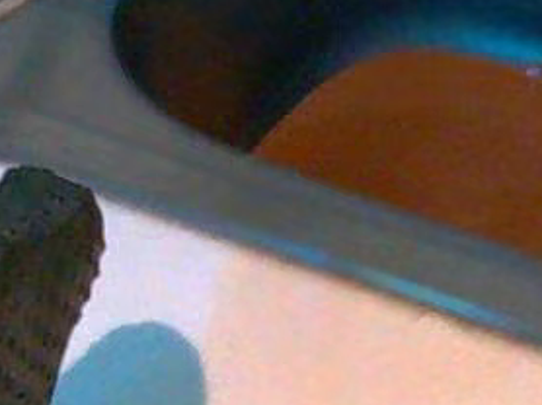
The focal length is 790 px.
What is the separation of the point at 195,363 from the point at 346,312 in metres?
0.036

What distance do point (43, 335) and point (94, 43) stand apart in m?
0.200

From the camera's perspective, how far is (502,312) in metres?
0.178

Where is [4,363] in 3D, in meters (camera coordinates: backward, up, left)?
(-0.077, -0.015, 0.025)

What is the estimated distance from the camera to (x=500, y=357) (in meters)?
0.172

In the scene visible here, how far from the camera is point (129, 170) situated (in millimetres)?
221

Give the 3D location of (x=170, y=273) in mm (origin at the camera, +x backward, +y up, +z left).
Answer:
(-196, -17, 24)

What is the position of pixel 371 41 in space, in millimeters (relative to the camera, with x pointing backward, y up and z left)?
(-506, 105, -66)

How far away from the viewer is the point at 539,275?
18.6 centimetres

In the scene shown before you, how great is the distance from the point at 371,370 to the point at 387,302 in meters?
0.018

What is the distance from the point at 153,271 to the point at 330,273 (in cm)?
4.4

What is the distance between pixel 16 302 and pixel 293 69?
40.3 centimetres

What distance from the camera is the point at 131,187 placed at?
0.709 feet

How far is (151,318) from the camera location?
0.187 m

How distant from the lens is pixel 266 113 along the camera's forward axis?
45.1cm

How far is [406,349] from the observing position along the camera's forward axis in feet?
0.576

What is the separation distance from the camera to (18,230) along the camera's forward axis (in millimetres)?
80
